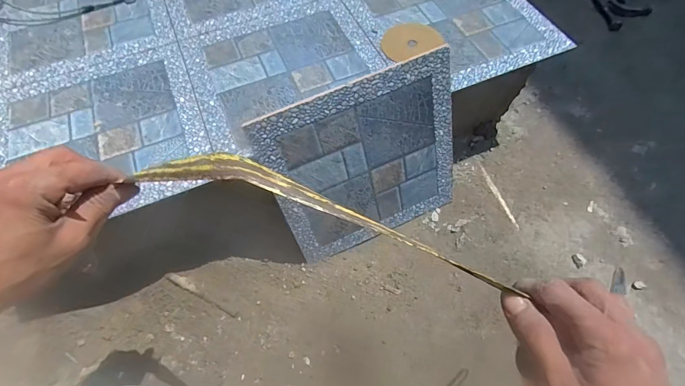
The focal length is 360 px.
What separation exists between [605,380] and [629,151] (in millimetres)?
712

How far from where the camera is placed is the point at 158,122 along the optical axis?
528mm

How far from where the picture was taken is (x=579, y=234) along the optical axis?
635mm

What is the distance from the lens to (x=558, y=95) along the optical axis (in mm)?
798

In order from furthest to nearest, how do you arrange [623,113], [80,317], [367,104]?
1. [623,113]
2. [80,317]
3. [367,104]

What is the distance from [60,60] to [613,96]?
1106 mm

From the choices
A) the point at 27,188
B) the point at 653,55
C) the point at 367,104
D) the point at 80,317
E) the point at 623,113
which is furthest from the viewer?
the point at 653,55

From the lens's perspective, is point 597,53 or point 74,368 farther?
point 597,53

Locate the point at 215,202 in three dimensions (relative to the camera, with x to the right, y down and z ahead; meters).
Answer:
(-0.229, 0.016, 0.644)

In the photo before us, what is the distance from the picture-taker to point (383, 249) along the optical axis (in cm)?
64.5

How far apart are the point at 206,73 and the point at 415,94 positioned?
332mm

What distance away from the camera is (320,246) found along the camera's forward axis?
2.023 feet

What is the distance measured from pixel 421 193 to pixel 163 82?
1.514ft

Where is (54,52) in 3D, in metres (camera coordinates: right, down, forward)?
(-0.480, -0.235, 0.596)

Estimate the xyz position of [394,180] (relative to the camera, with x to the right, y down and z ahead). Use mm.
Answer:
(86, -21, 587)

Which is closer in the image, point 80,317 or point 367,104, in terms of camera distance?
point 367,104

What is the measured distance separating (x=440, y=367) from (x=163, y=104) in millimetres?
591

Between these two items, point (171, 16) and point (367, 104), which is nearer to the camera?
point (367, 104)

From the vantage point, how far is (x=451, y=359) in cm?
56.1

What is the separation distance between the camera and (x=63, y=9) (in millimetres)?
655

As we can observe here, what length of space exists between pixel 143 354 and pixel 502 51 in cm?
74.7

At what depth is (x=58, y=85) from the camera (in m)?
0.56

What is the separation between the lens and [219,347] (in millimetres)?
564
